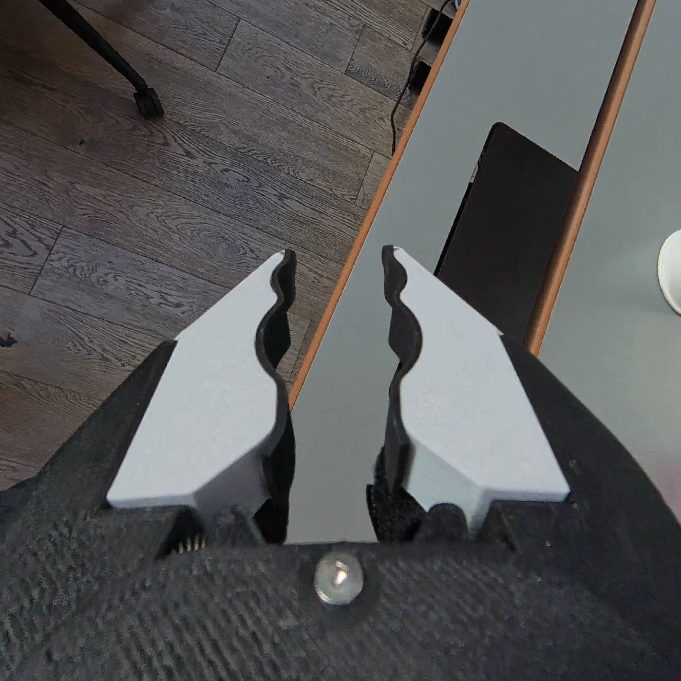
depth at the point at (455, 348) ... 3.6in
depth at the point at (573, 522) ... 2.5in
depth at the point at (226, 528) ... 2.5in
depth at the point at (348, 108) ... 41.7in
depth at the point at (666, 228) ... 15.2in
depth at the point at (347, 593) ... 2.2in
